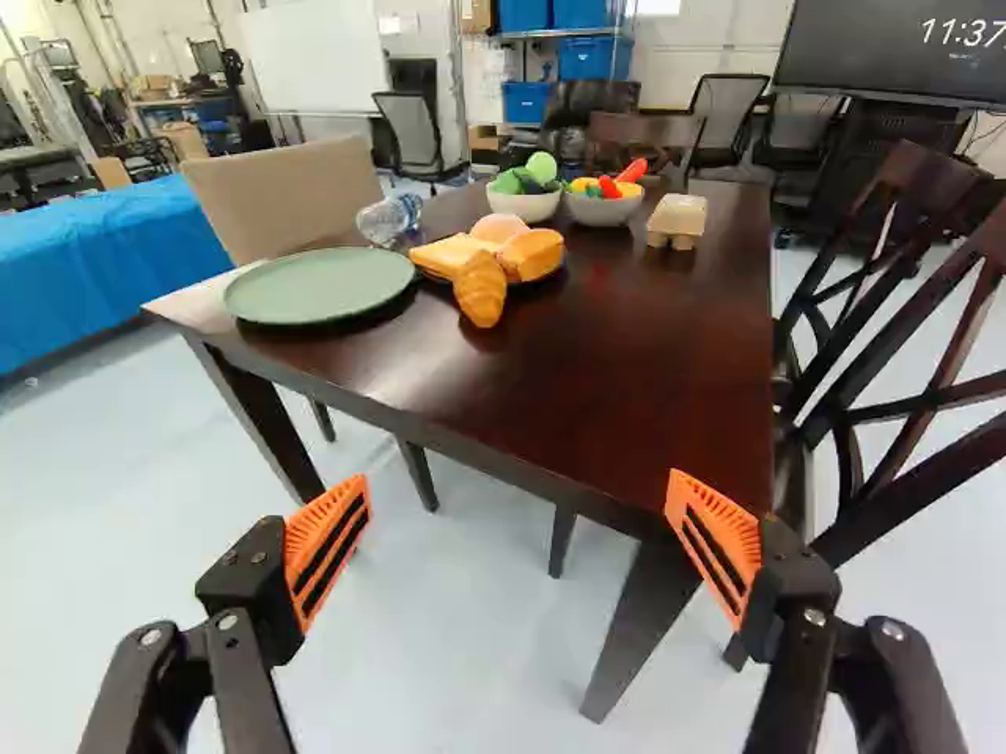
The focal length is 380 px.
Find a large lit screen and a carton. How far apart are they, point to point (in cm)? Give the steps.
Large lit screen: pixel (896, 65), depth ≈ 210.8 cm
Carton: pixel (678, 223), depth ≈ 63.9 cm
Difference in the image plane ≈ 258.4 cm
Depth difference = 210.8 - 63.9 = 146.9 cm
Total distance = √(difference in the image plane² + depth difference²) = √(258.4² + 146.9²) = 297.2 cm
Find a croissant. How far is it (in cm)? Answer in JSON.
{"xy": [480, 289], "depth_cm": 45.3}
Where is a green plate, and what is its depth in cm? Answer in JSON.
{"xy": [318, 286], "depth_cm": 54.7}
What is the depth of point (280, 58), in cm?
380.1
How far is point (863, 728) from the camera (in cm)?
9.4
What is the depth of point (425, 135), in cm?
252.5
